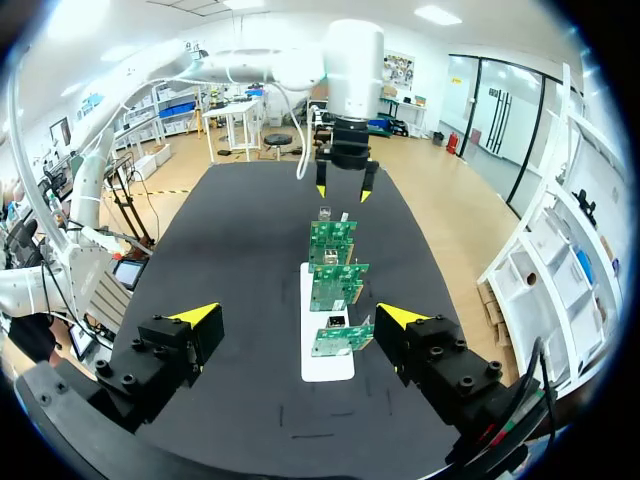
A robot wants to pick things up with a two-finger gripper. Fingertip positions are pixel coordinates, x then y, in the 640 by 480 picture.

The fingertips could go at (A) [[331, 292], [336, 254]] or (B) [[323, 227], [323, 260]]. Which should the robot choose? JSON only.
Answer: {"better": "A", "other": "misses"}

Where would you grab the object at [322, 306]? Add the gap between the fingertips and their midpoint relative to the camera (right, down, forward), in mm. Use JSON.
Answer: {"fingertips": [[305, 270], [371, 273]], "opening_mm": 83, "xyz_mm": [41, 49, 257]}

